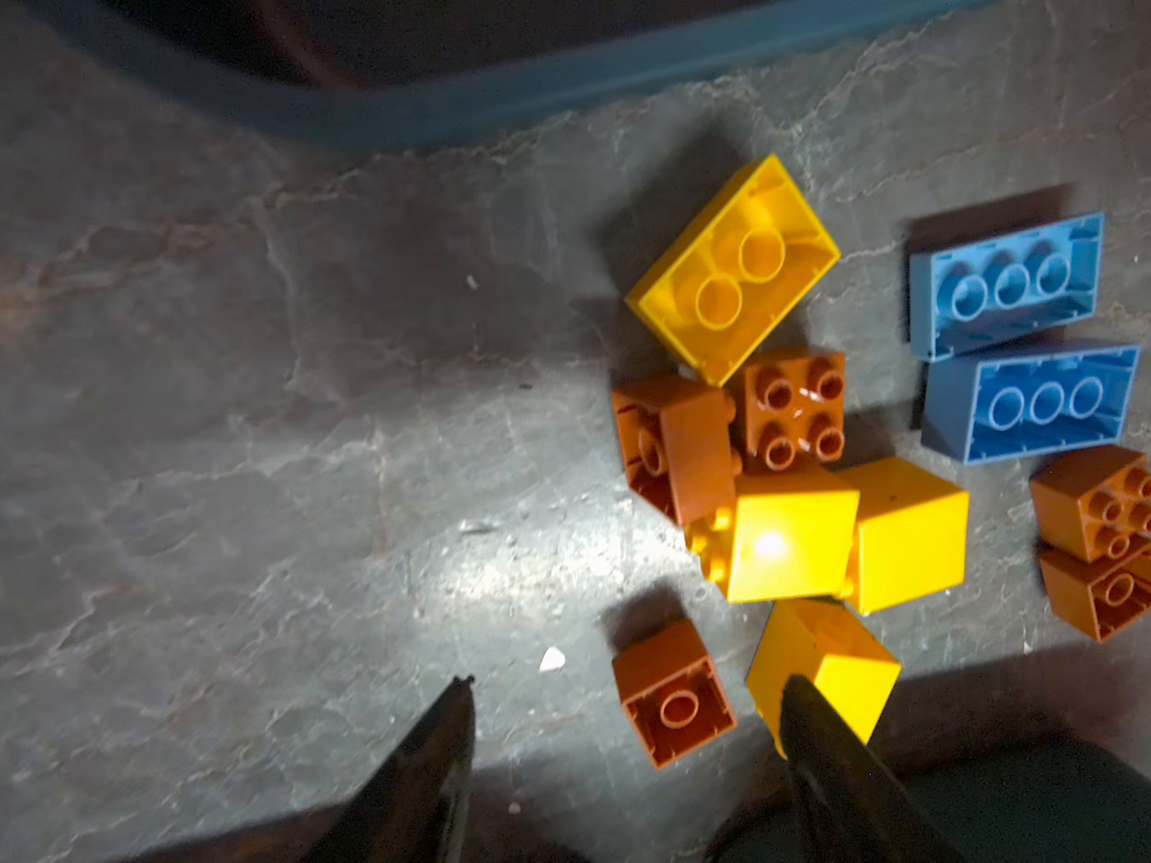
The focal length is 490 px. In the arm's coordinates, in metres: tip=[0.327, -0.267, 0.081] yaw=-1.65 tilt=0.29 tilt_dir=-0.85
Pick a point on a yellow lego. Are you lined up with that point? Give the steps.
Yellow lego: at (756, 249)
Going straight down, the gripper lands at: (580, 534)
Gap right in the image ≈ 0.047 m
Gap up in the image ≈ 0.083 m
Image right, in the arm's axes = (cos(yaw), sin(yaw)) = (cos(-1.65), sin(-1.65)) = (-0.079, -0.997)
Image up, in the arm's axes = (-sin(yaw), cos(yaw)) = (0.997, -0.079)
Move = gap right × image right + gap up × image up = 0.047 × (-0.079, -0.997) + 0.083 × (0.997, -0.079) = (0.079, -0.053) m
Goal = tip + move = (0.327, -0.267) + (0.079, -0.053) = (0.406, -0.320) m
Length of the move = √(0.079² + (-0.053)²) = 0.095 m
Lined up (within 0.02 m)? 0.095 ≥ 0.02, so no
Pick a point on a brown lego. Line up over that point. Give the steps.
Brown lego: at (674, 699)
Going straight down, the gripper lands at: (580, 534)
Gap right in the image ≈ 0.028 m
Gap up in the image ≈ -0.053 m
Image right, in the arm's axes = (cos(yaw), sin(yaw)) = (cos(-1.65), sin(-1.65)) = (-0.079, -0.997)
Image up, in the arm's axes = (-sin(yaw), cos(yaw)) = (0.997, -0.079)
Move = gap right × image right + gap up × image up = 0.028 × (-0.079, -0.997) + (-0.053) × (0.997, -0.079) = (-0.055, -0.024) m
Goal = tip + move = (0.327, -0.267) + (-0.055, -0.024) = (0.272, -0.291) m
Length of the move = √((-0.055)² + (-0.024)²) = 0.060 m
Lined up already (within 0.02 m)? 0.060 ≥ 0.02, so no
